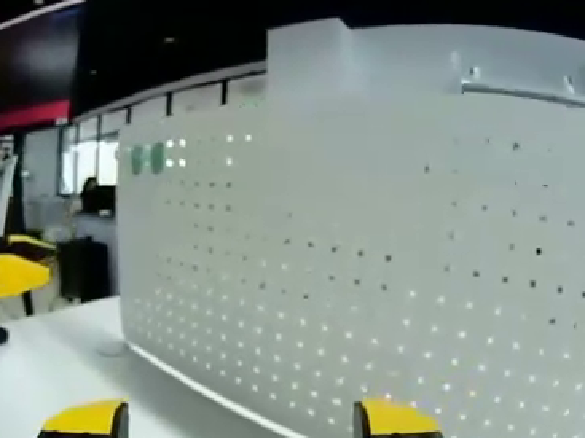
Note to self: check how much farther the spot at 113,199 is from the camera than the spot at 8,292.
[A] 3.734 metres [B] 5.777 metres [C] 2.413 metres

C

What is the distance between the spot at 214,383 and the white table seen at 43,379, measured point to point?
[A] 0.396 metres [B] 0.614 metres [C] 0.256 metres [D] 0.951 metres

C

Along the viewing direction, how far away is the white table seen at 43,379?
[A] 0.040 metres [B] 0.168 metres [C] 0.082 metres [D] 0.343 metres

D

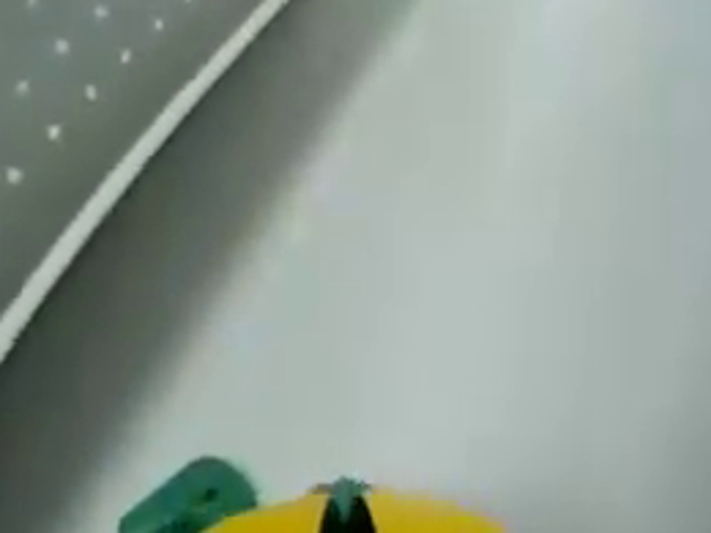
Note to self: check how much farther the spot at 389,378 is from the camera than the spot at 633,414.
[A] 0.039 metres [B] 0.026 metres

B

What is the distance between the white table seen at 602,266 and the spot at 389,378, measured point to point?
[A] 0.077 metres [B] 0.055 metres [C] 0.039 metres

A

Along the viewing direction, how far away is the white table seen at 602,266?
[A] 0.176 metres [B] 0.274 metres

A

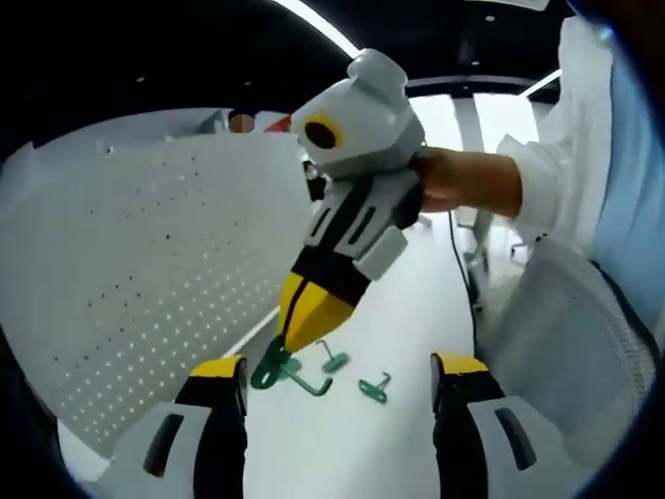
What is the distance between the green hook seen at 274,366 and the spot at 170,347, measured point to point?
[A] 0.111 metres [B] 0.531 metres [C] 1.165 metres [D] 0.242 metres

D

Along the viewing direction, how far away is the green hook seen at 274,366?
[A] 0.071 metres [B] 0.210 metres [C] 0.122 metres

C

